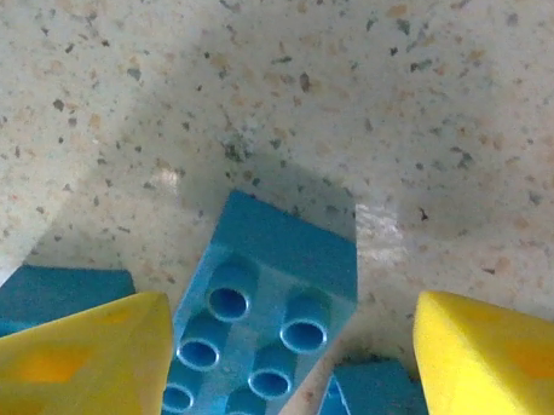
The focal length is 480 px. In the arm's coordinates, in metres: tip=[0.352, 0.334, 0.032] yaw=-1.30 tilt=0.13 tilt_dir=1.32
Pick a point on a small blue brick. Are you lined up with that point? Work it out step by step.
Small blue brick: at (375, 393)
Spot straight below the gripper: (291, 315)
Error right in the image ≈ 0.019 m
Error up in the image ≈ -0.033 m
Image right, in the arm's axes = (cos(yaw), sin(yaw)) = (cos(-1.30), sin(-1.30)) = (0.267, -0.964)
Image up, in the arm's axes = (-sin(yaw), cos(yaw)) = (0.964, 0.267)
Move = error right * image right + error up * image up = 0.019 * (0.267, -0.964) + (-0.033) * (0.964, 0.267) = (-0.027, -0.027) m
New position = tip + move = (0.352, 0.334) + (-0.027, -0.027) = (0.325, 0.307) m
Length of the move = sqrt((-0.027)^2 + (-0.027)^2) = 0.038 m
Lined up (within 0.02 m)? 0.038 >= 0.02, so no
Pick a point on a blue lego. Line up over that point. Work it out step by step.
Blue lego: at (267, 300)
Spot straight below the gripper: (291, 315)
Error right in the image ≈ -0.005 m
Error up in the image ≈ 0.001 m
Image right, in the arm's axes = (cos(yaw), sin(yaw)) = (cos(-1.30), sin(-1.30)) = (0.267, -0.964)
Image up, in the arm's axes = (-sin(yaw), cos(yaw)) = (0.964, 0.267)
Move = error right * image right + error up * image up = -0.005 * (0.267, -0.964) + 0.001 * (0.964, 0.267) = (0.000, 0.005) m
New position = tip + move = (0.352, 0.334) + (0.000, 0.005) = (0.352, 0.339) m
Length of the move = sqrt(0.000^2 + 0.005^2) = 0.005 m
Already lined up (within 0.02 m)? 0.005 < 0.02, so yes
